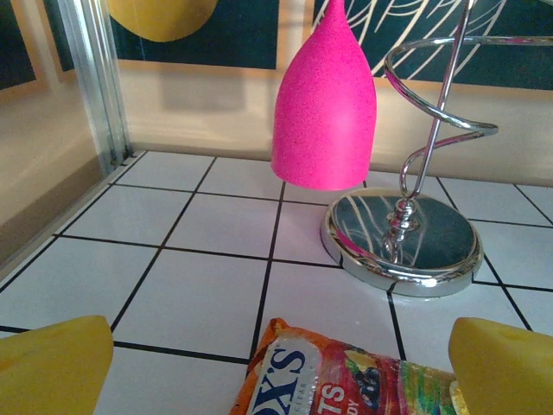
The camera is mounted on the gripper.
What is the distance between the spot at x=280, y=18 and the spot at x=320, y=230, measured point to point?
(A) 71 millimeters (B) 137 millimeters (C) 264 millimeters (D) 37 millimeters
(C) 264 millimeters
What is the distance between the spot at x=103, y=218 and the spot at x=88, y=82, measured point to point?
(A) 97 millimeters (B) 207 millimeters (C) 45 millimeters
(B) 207 millimeters
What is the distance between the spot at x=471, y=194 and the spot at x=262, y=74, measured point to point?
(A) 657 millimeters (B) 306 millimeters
(B) 306 millimeters
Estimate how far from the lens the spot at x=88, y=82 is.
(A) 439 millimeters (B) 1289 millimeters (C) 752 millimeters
(A) 439 millimeters
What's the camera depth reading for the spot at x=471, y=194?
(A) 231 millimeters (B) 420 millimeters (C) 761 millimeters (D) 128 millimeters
(B) 420 millimeters
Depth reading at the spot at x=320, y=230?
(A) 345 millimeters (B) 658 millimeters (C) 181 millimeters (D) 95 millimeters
(A) 345 millimeters
